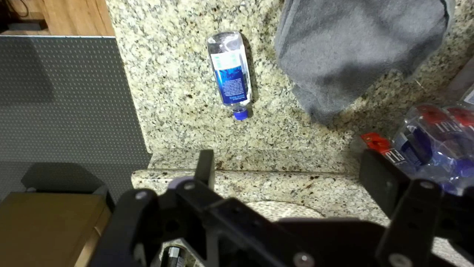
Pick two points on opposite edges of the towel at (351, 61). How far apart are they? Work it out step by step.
True size ≈ 25.6 cm
Endpoints: (277, 61), (423, 61)
Apparent size = 423 − 277 = 146 px
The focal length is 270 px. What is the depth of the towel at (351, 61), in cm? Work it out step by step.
Distance from the camera = focal length × true size ÷ apparent size = 270 × 25.6 ÷ 146 = 47.3 cm
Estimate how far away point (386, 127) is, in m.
0.637
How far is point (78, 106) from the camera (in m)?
1.659
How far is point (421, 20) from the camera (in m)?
0.434
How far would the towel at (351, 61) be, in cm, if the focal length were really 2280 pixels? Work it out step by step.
Distance from the camera = focal length × true size ÷ apparent size = 2280 × 25.6 ÷ 146 = 399.8 cm
